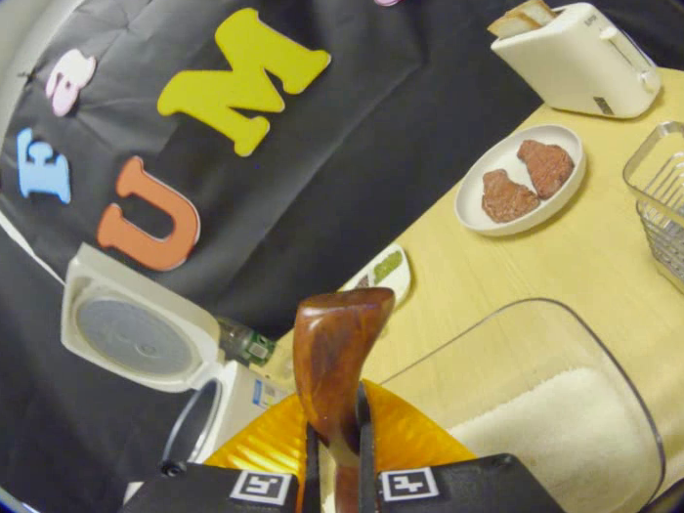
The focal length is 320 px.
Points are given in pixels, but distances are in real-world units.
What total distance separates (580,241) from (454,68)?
59.0 centimetres

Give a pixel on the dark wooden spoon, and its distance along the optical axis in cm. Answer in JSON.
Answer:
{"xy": [332, 353], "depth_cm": 8.8}

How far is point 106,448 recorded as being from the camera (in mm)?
657

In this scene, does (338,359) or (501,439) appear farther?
(501,439)

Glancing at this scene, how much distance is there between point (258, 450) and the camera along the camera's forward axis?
0.078m

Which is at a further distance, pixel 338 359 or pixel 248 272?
pixel 248 272

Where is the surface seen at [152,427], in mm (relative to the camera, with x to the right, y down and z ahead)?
(-613, 631, 735)

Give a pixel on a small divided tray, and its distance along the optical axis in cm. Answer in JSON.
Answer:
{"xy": [381, 269], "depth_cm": 54.7}

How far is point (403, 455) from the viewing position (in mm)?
76

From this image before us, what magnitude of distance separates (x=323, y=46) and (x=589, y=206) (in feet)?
2.129

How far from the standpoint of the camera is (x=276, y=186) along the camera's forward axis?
2.419 ft

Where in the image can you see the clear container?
(473,371)

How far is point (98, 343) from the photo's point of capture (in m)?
0.342

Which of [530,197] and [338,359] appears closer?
[338,359]

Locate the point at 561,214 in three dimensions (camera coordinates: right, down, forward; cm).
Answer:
(24.8, -5.5, 28.7)

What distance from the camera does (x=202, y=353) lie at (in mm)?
365

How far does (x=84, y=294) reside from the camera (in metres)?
0.288

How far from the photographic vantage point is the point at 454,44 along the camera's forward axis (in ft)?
1.768

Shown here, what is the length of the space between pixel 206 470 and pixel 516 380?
0.234 metres

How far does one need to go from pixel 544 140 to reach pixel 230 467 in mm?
521
